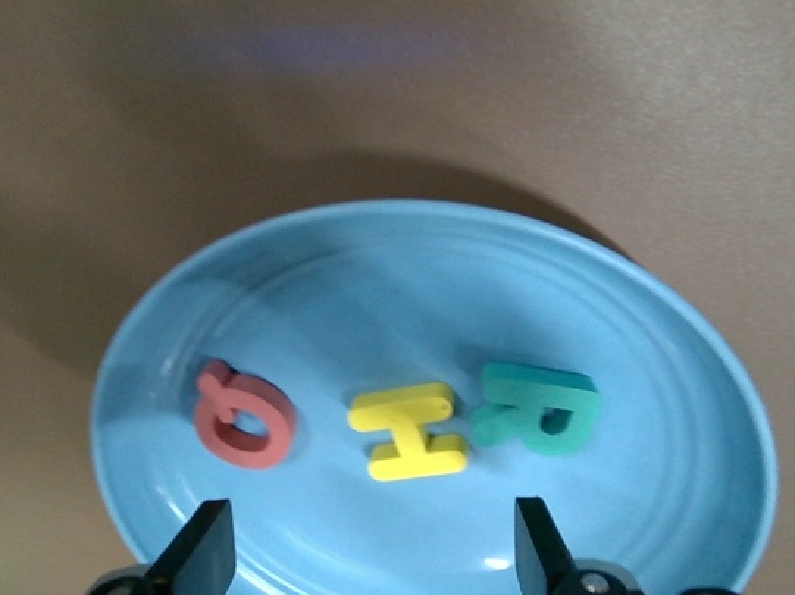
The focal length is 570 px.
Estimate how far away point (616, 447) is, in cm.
17.1
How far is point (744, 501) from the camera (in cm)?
15.5
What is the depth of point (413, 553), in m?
0.202
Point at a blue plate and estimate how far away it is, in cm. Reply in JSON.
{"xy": [341, 303], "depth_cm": 15.8}
